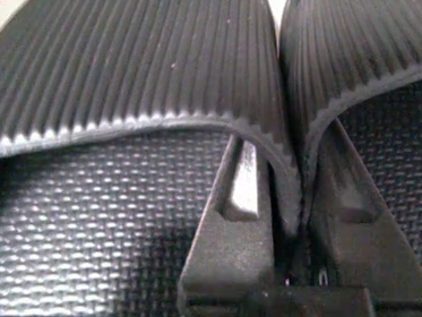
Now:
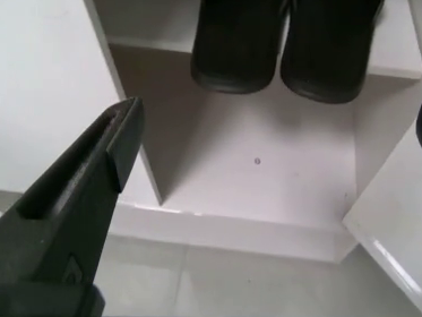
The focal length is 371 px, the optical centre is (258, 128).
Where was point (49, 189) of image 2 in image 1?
on the gripper
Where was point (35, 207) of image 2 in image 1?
on the gripper
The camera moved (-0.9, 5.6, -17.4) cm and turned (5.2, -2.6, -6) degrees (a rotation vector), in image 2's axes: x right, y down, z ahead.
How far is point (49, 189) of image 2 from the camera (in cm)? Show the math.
Match in image 1: it moves with the camera, so can't triangulate
Depth ≈ 8.2 cm
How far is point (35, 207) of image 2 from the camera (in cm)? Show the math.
Match in image 1: it moves with the camera, so can't triangulate
Depth ≈ 8.0 cm
